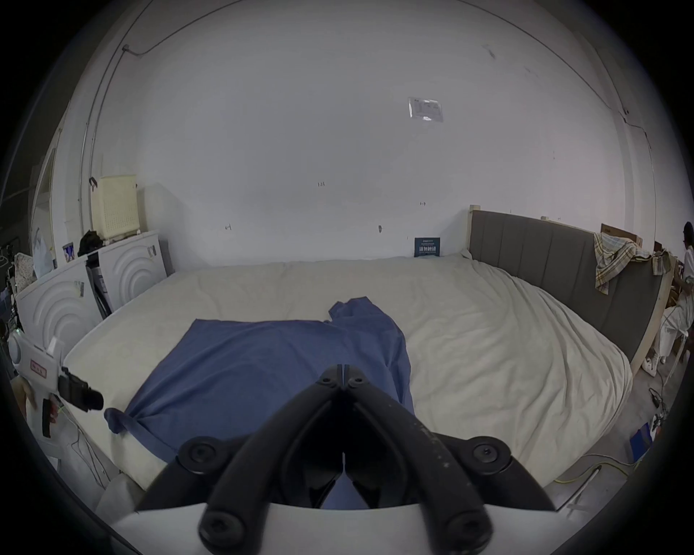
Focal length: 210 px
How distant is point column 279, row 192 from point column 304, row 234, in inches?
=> ~11.8 in
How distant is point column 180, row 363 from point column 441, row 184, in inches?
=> ~58.0 in
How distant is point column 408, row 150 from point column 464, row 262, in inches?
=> ~28.7 in
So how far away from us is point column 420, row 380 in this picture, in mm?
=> ~359 mm
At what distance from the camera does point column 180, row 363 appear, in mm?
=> ~374 mm
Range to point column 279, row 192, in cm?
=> ~111.5 cm
